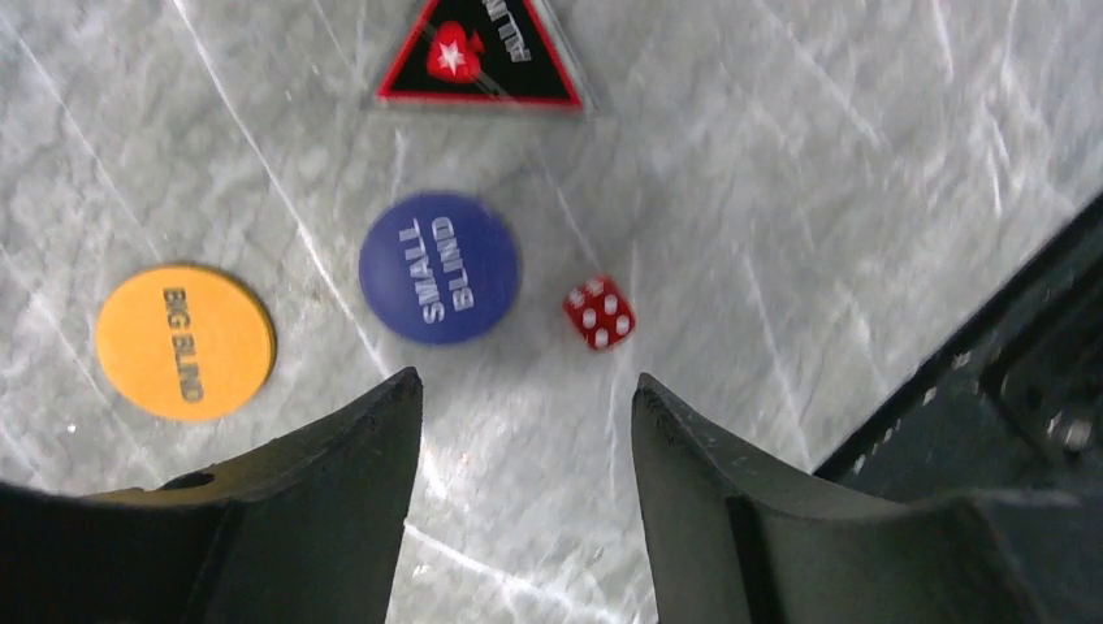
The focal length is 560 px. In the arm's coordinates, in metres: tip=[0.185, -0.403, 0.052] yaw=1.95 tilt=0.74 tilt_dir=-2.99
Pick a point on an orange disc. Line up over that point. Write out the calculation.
Orange disc: at (185, 337)
Spot straight below the gripper: (509, 349)
Error right in the image ≈ -0.097 m
Error up in the image ≈ 0.007 m
Image right, in the arm's axes = (cos(yaw), sin(yaw)) = (cos(1.95), sin(1.95)) = (-0.370, 0.929)
Image up, in the arm's axes = (-sin(yaw), cos(yaw)) = (-0.929, -0.370)
Move = error right * image right + error up * image up = -0.097 * (-0.370, 0.929) + 0.007 * (-0.929, -0.370) = (0.029, -0.093) m
Target = tip + move = (0.185, -0.403) + (0.029, -0.093) = (0.214, -0.496) m
Length of the move = sqrt(0.029^2 + (-0.093)^2) = 0.097 m
Lined up already (within 0.02 m)? 0.097 >= 0.02, so no
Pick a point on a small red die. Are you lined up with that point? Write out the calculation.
Small red die: at (598, 311)
Spot straight below the gripper: (509, 349)
Error right in the image ≈ 0.027 m
Error up in the image ≈ 0.014 m
Image right, in the arm's axes = (cos(yaw), sin(yaw)) = (cos(1.95), sin(1.95)) = (-0.370, 0.929)
Image up, in the arm's axes = (-sin(yaw), cos(yaw)) = (-0.929, -0.370)
Move = error right * image right + error up * image up = 0.027 * (-0.370, 0.929) + 0.014 * (-0.929, -0.370) = (-0.023, 0.020) m
Target = tip + move = (0.185, -0.403) + (-0.023, 0.020) = (0.162, -0.383) m
Length of the move = sqrt((-0.023)^2 + 0.020^2) = 0.030 m
Lined up (within 0.02 m)? 0.030 >= 0.02, so no
